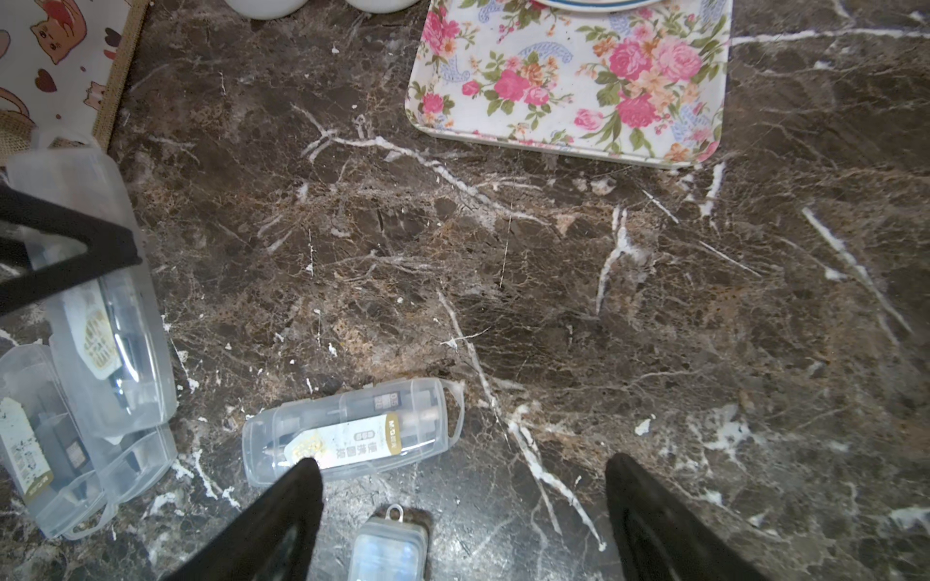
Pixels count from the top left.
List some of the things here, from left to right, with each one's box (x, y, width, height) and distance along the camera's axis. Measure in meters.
- small clear plastic box: [242, 378, 222, 110], 0.196 m
- small clear plastic box: [348, 505, 80, 76], 0.186 m
- pink floral tray: [405, 0, 327, 167], 0.234 m

